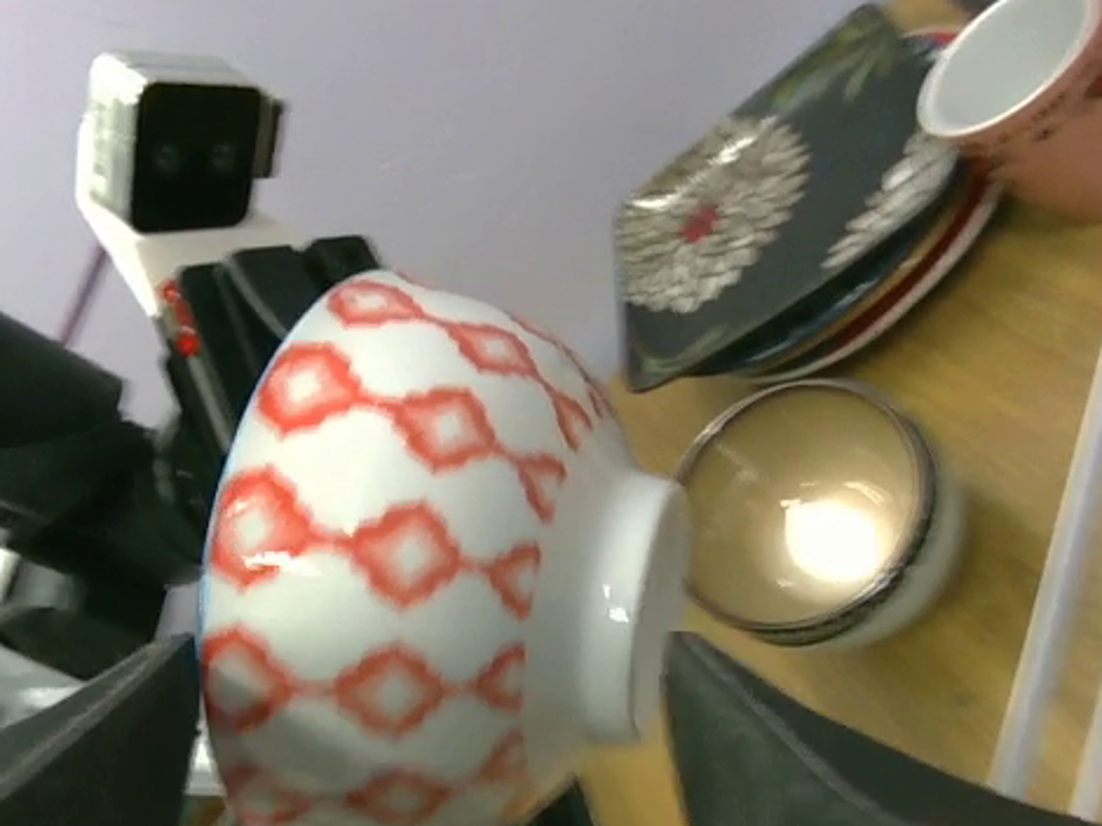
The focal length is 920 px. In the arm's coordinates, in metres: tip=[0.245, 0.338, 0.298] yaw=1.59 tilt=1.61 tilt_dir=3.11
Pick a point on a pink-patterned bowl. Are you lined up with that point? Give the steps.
Pink-patterned bowl: at (444, 585)
Going straight down, the gripper lands at: (430, 654)
Offset right in the picture: about 0.016 m
Offset up in the picture: about 0.000 m
Picture right, in the arm's axes = (cos(yaw), sin(yaw)) = (cos(1.59), sin(1.59)) = (-0.019, 1.000)
Picture up, in the arm's axes = (-sin(yaw), cos(yaw)) = (-1.000, -0.019)
Move = offset right * picture right + offset up * picture up = 0.016 * (-0.019, 1.000) + 0.000 * (-1.000, -0.019) = (0.000, 0.016) m
New position = tip + move = (0.245, 0.338) + (0.000, 0.016) = (0.245, 0.354) m
Length of the move = sqrt(0.000^2 + 0.016^2) = 0.016 m
Lined up (within 0.02 m)? 0.016 < 0.02, so yes
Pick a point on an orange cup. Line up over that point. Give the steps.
Orange cup: at (1042, 95)
Going straight down, the gripper lands at: (430, 654)
Offset right in the picture: about 0.125 m
Offset up in the picture: about 0.264 m
Picture right, in the arm's axes = (cos(yaw), sin(yaw)) = (cos(1.59), sin(1.59)) = (-0.019, 1.000)
Picture up, in the arm's axes = (-sin(yaw), cos(yaw)) = (-1.000, -0.019)
Move = offset right * picture right + offset up * picture up = 0.125 * (-0.019, 1.000) + 0.264 * (-1.000, -0.019) = (-0.266, 0.120) m
New position = tip + move = (0.245, 0.338) + (-0.266, 0.120) = (-0.021, 0.458) m
Length of the move = sqrt((-0.266)^2 + 0.120^2) = 0.292 m
Already lined up (within 0.02 m)? 0.292 >= 0.02, so no
